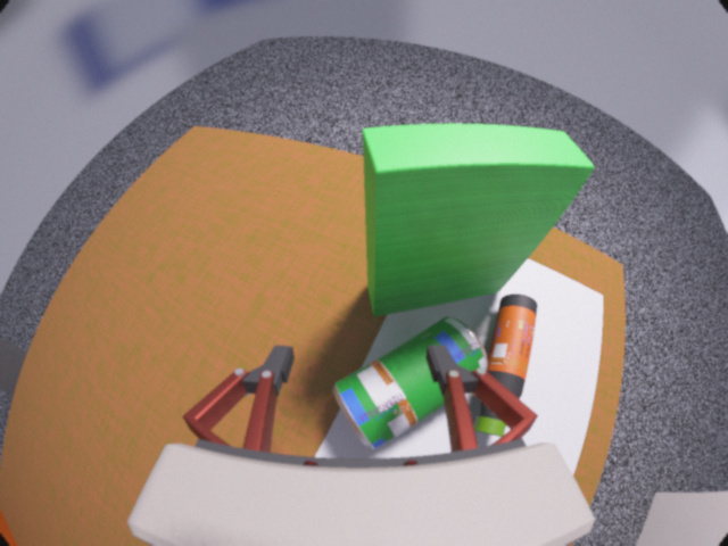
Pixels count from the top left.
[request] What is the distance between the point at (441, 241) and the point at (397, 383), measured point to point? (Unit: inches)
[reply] about 4.2 inches
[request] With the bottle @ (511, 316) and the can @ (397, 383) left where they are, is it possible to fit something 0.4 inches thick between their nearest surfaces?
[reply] no
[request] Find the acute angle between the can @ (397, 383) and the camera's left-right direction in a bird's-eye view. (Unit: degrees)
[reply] about 31 degrees
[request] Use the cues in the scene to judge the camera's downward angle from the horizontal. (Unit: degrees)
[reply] about 61 degrees
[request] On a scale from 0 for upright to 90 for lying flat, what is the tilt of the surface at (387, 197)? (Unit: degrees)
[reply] about 0 degrees
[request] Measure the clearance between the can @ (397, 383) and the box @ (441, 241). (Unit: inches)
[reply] about 1.0 inches
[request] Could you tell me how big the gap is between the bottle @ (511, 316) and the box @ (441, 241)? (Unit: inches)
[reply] about 0.6 inches
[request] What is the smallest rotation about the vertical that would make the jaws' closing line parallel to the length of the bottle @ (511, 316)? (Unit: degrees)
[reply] about 67 degrees
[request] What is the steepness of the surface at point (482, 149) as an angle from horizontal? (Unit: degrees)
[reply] about 0 degrees
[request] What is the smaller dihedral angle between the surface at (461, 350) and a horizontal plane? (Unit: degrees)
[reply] about 4 degrees
